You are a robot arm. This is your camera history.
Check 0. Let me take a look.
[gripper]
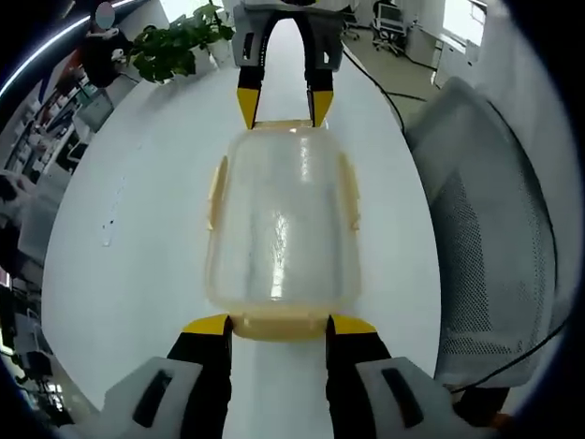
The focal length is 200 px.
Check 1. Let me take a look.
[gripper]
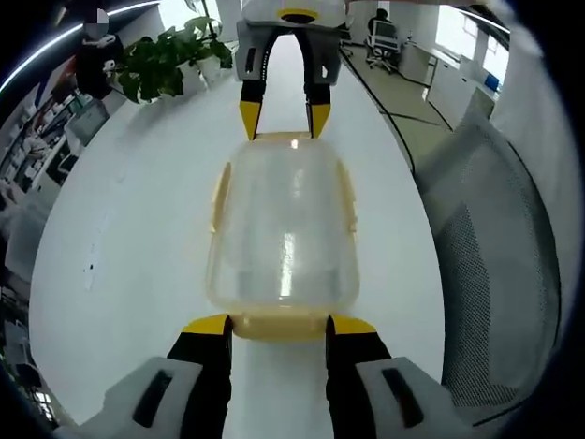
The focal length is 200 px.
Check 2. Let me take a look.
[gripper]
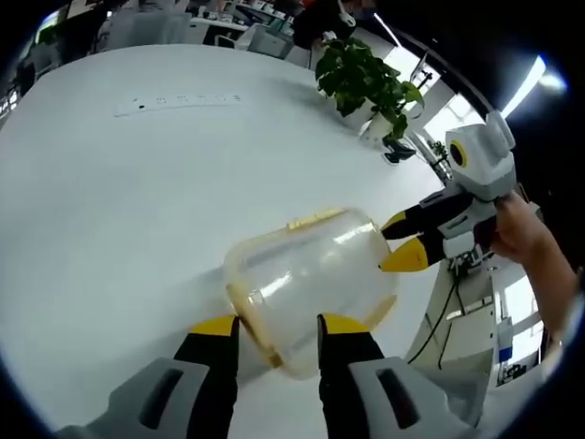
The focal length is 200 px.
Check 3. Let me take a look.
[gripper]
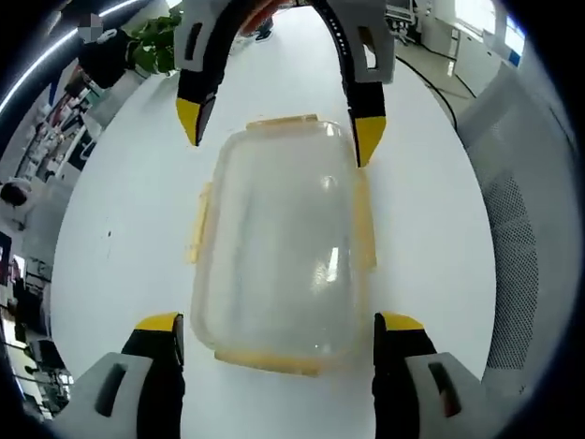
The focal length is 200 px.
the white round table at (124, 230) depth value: 10 in
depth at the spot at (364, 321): 6 in
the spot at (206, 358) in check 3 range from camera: 6 in
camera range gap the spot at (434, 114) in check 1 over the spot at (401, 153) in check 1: 57 in
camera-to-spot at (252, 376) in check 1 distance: 7 in
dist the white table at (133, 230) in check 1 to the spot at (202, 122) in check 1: 12 in
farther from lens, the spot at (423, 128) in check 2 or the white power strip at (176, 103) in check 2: the spot at (423, 128) in check 2
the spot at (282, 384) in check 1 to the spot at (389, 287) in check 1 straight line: 7 in
